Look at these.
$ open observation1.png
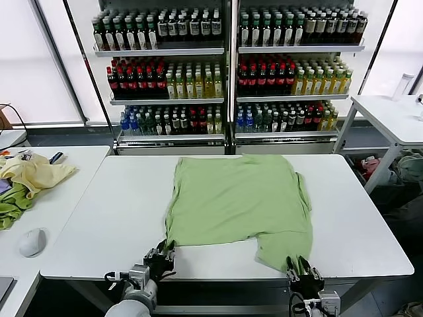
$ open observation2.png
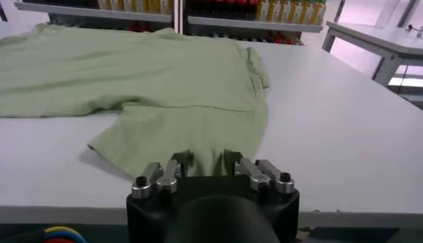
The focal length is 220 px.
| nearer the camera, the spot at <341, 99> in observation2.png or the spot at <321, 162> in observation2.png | The spot at <321, 162> in observation2.png. |
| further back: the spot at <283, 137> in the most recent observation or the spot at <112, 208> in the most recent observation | The spot at <283, 137> in the most recent observation. |
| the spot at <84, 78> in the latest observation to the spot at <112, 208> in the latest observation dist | 241mm. |
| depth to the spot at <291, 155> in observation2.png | 280mm. |
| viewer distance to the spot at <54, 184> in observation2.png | 212mm. |
